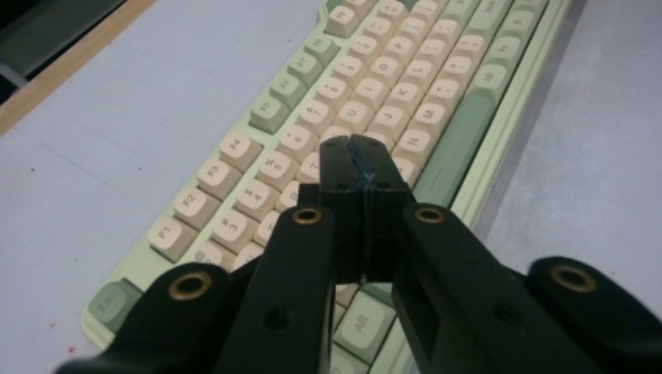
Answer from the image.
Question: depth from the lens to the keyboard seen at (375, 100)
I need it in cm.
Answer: around 18.8cm

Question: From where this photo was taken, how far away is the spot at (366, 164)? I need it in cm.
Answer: around 10.0cm

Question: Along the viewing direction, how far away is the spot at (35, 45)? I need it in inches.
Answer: around 50.2in

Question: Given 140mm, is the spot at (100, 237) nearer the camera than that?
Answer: no

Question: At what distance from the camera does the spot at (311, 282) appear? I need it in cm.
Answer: around 6.0cm

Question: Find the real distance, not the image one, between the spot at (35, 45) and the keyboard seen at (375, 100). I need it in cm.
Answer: around 165.3cm

